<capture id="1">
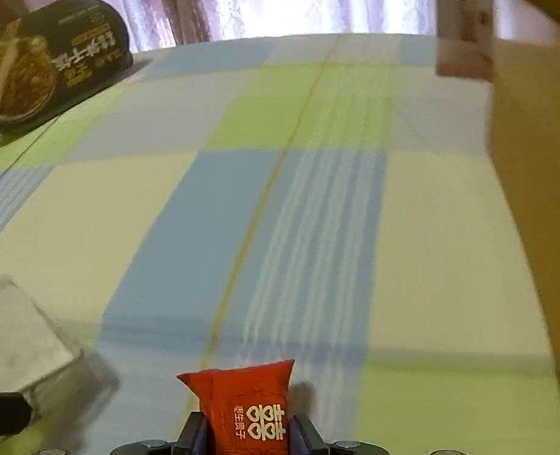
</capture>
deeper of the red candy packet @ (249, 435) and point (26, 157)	point (26, 157)
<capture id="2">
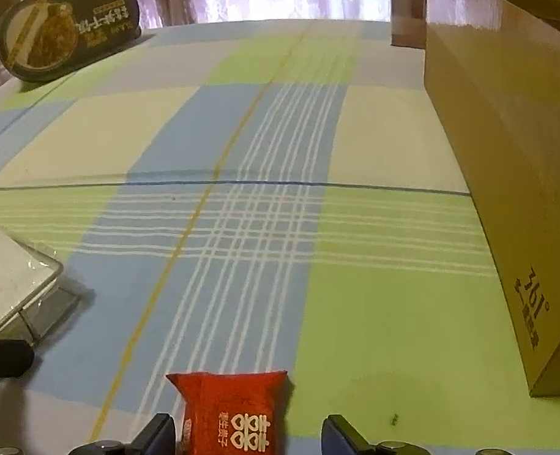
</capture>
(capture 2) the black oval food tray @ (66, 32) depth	54 cm
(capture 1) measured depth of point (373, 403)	18 cm
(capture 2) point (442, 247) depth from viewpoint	24 cm
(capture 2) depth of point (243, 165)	32 cm
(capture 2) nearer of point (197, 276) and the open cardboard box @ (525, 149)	the open cardboard box @ (525, 149)
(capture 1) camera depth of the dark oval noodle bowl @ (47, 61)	46 cm
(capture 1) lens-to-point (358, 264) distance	25 cm
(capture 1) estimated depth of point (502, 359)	19 cm
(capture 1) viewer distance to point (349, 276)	24 cm
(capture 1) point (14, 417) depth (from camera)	15 cm
